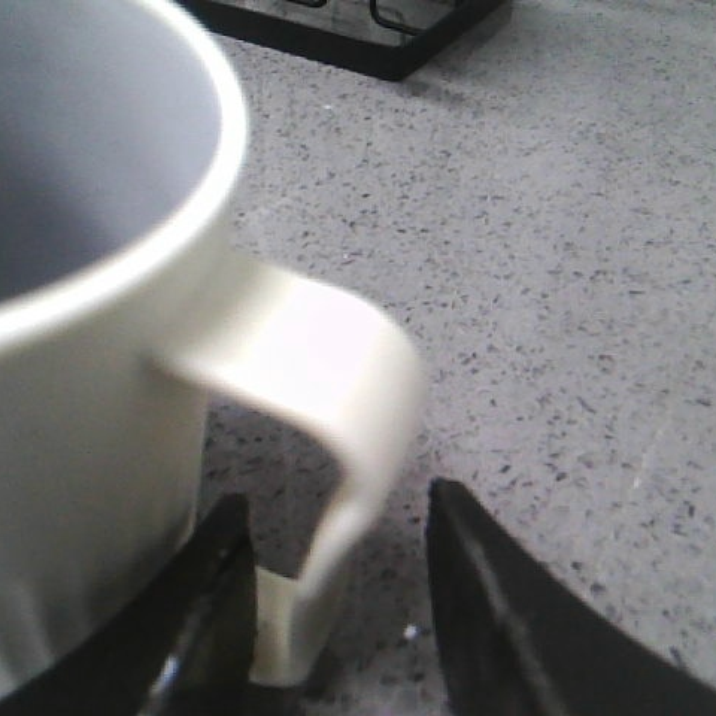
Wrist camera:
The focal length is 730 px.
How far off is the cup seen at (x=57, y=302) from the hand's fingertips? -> 7 centimeters
